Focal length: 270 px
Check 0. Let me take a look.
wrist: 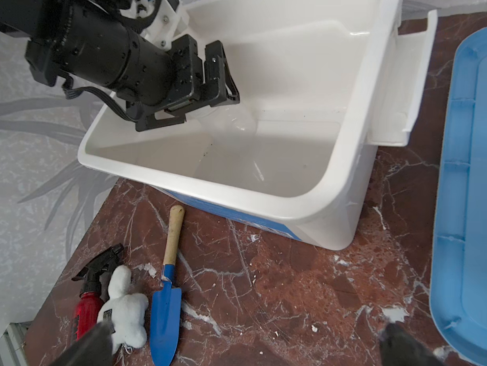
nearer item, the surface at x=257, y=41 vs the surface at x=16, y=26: the surface at x=16, y=26
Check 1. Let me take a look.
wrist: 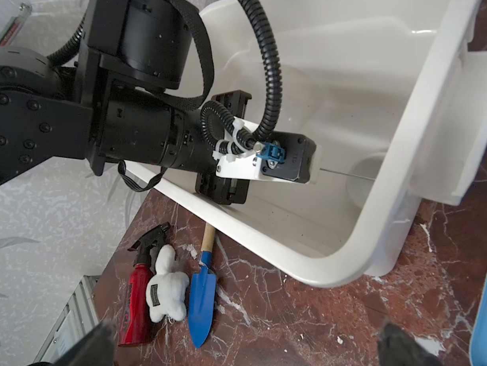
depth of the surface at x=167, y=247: 17.7 in
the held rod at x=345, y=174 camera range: 13.2 in
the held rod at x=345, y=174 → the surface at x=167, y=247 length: 11.9 in
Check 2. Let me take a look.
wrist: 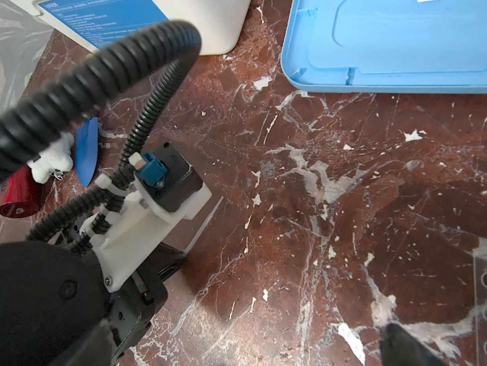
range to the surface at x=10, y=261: 3.3 in
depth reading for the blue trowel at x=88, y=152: 15.4 in
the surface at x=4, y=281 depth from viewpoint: 3.2 in
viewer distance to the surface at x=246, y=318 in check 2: 9.5 in
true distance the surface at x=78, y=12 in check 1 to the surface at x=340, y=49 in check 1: 18.7 in
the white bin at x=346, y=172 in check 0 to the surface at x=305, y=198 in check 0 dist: 1.0 in
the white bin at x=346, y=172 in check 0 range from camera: 5.9 in
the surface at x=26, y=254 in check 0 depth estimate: 21.3 in
